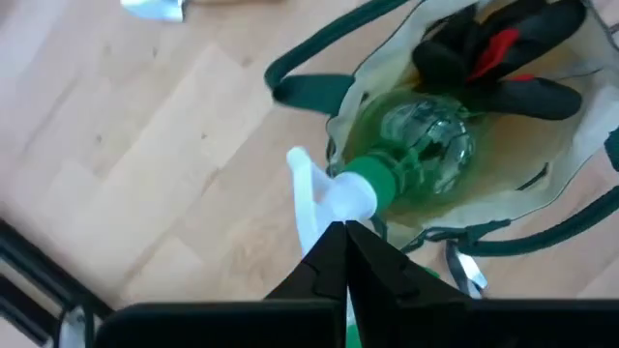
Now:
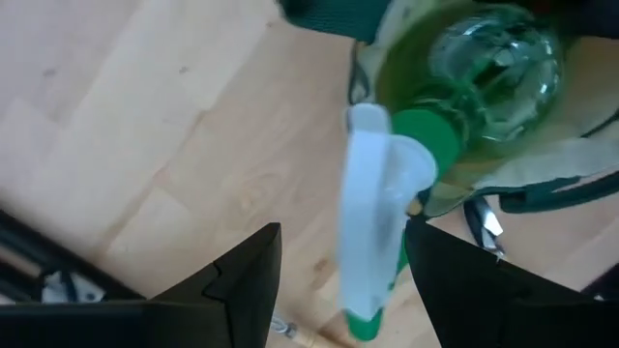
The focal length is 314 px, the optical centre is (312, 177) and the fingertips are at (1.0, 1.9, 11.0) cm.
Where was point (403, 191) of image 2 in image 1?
[347, 212]
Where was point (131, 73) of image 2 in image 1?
[161, 139]
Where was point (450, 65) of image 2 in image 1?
[393, 134]
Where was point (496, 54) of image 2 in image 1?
[427, 129]
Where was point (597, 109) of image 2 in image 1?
[528, 168]
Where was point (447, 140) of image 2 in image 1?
[386, 180]
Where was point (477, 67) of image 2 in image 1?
[414, 135]
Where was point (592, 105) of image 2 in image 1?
[523, 165]
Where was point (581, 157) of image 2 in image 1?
[513, 204]
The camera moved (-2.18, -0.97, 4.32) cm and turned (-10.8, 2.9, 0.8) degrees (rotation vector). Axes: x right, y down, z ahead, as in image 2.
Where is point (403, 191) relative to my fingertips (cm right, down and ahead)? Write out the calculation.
Match in image 1: (347, 212)
Lens distortion: small
Without the rotation = (347, 212) rotated by (10.8, -2.9, -0.8) degrees = (331, 152)
Parallax in x = 331 - 403 = -72 px
Pixels from centre = 331 - 312 = 19 px
Depth = (focal length · move right - pixels from centre · move ahead) / parallax = (314 · (-2.18) - 19 · 4.32) / (-72) = (-684.52 - 82.08) / (-72) = -766.6 / (-72) = 10.6 cm
Right of the camera = (x - centre x) · depth / focal length = (403 - 312) · 10.6 / 314 = 3.1 cm
Down from the camera = (y - centre y) · depth / focal length = (191 - 177) · 10.6 / 314 = 0.5 cm
From the fingertips = (right, down, depth) - fingertips = (3.1, 0.5, 10.6) - (1.0, 1.9, 11.0) = (2.1, -1.4, -0.4) cm
Would closing now pinch that exact spot? maybe
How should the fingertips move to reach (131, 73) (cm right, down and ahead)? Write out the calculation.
Match in image 1: (161, 139)
Lens distortion: small
Without the rotation = (161, 139) rotated by (10.8, -2.9, -0.8) degrees = (133, 77)
Parallax in y = 77 - 73 = 4 px, too small to triangulate
Estimated depth ≈ 26.8 cm
Right of the camera ≈ -15.6 cm
Down from the camera ≈ -8.9 cm
From the fingertips = (right, down, depth) - fingertips = (-15.6, -8.9, 26.8) - (1.0, 1.9, 11.0) = (-16.6, -10.8, 15.8) cm
Would closing now pinch that exact spot? no
